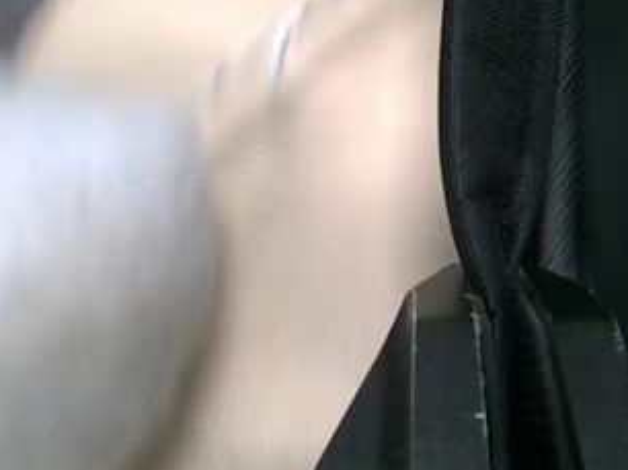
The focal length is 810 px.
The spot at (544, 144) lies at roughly 10.2 centimetres from the camera.
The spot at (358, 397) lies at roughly 7.2 centimetres from the camera.
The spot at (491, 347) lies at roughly 7.4 centimetres from the camera.
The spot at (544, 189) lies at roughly 10.2 centimetres from the camera.
